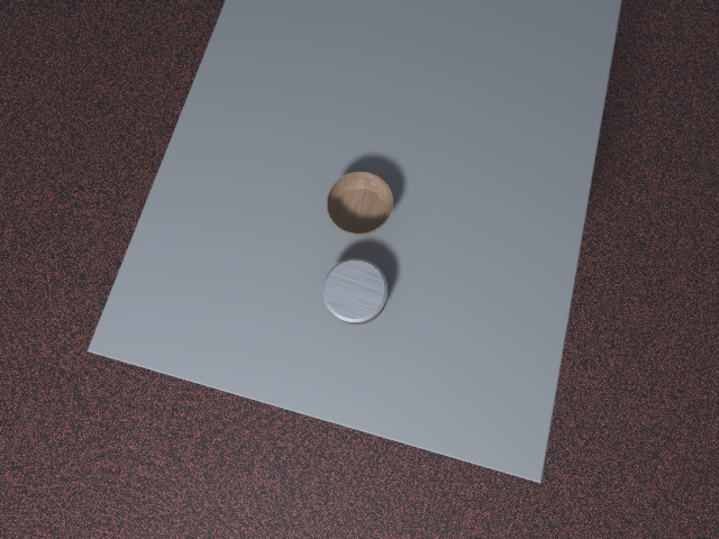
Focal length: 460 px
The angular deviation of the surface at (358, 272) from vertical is 90 deg.
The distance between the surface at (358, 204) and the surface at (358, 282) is 123 millimetres.
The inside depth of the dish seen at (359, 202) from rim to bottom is 29 millimetres.
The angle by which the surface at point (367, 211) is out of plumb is 90 deg.
